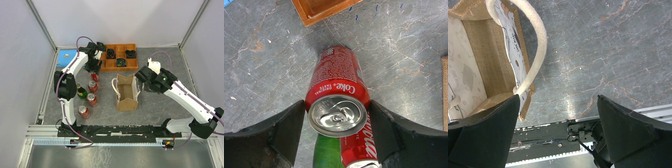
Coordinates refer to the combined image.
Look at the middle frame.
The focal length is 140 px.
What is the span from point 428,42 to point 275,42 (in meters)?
0.226

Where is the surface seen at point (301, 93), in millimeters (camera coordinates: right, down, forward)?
(-67, 17, 251)

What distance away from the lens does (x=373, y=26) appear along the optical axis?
188 mm

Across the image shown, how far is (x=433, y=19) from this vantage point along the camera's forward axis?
184 mm

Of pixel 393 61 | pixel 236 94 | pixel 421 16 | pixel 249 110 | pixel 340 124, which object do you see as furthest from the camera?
pixel 249 110

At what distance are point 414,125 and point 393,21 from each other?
155mm

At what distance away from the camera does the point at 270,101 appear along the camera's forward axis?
0.261 m

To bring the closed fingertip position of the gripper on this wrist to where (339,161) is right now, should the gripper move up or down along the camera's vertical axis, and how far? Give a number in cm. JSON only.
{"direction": "down", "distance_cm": 11.7}

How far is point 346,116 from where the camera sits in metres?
0.121

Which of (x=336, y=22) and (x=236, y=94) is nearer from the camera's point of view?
(x=336, y=22)

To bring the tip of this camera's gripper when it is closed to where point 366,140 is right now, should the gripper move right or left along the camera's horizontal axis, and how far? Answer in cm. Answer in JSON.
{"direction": "right", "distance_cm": 4.0}

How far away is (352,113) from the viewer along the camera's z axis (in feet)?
0.392

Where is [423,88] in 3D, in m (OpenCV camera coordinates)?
(0.156, 0.009, 0.248)

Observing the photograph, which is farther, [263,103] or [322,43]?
[263,103]

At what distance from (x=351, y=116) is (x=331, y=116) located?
0.017m

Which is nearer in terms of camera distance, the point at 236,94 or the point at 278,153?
the point at 278,153

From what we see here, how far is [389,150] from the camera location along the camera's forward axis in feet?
0.279

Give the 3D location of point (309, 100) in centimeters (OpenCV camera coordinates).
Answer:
(-2.6, 1.5, 12.2)

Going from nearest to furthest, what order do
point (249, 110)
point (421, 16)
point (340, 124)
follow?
point (340, 124), point (421, 16), point (249, 110)

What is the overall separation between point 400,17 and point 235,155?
0.698ft

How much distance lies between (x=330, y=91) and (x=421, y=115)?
25.9 centimetres

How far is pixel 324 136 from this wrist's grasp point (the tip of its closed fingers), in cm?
15.6

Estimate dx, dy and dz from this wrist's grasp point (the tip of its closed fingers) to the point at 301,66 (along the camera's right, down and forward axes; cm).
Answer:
(-5.6, -4.7, 7.1)

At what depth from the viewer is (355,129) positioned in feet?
0.432

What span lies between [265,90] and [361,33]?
191 mm

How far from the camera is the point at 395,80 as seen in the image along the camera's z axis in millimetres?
238

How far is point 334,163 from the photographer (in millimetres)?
231
